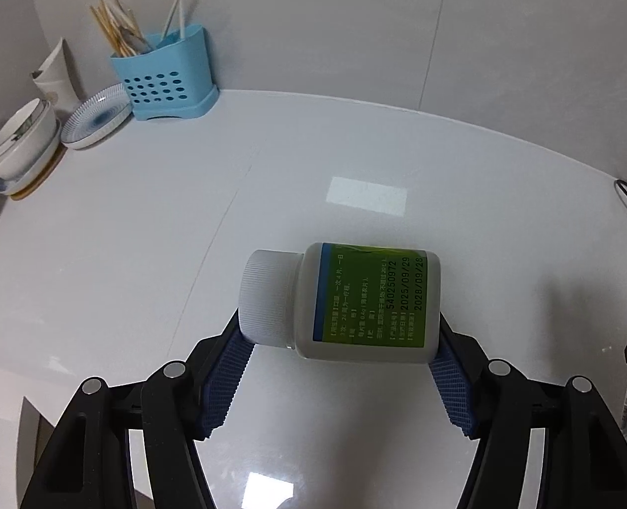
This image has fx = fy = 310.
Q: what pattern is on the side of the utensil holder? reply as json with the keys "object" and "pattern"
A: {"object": "utensil holder", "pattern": "rows of small holes"}
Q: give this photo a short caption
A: a gripper holds a small white bottle sideways above a shiny white counter.
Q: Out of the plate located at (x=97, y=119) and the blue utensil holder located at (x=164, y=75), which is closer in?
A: blue utensil holder
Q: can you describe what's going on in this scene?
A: a black two-fingered gripper has a white bottle with a green label between its fingers, lying sideways over a glossy white countertop. at the back left there's a blue holder with utensils, next to some dishes. a plain grey wall runs behind the counter.
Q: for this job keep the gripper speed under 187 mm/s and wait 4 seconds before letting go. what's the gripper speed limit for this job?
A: 187 mm/s
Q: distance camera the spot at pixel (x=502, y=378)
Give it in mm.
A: 68
